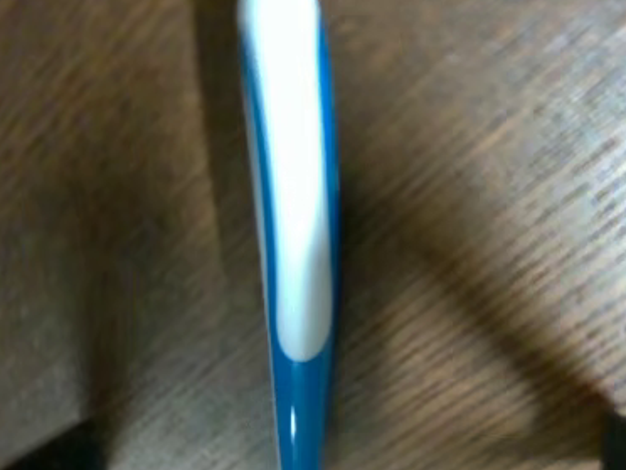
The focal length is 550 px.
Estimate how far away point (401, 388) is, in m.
0.092
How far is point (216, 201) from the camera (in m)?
0.077
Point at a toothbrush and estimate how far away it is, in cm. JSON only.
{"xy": [283, 32], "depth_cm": 6.1}
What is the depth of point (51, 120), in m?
0.072
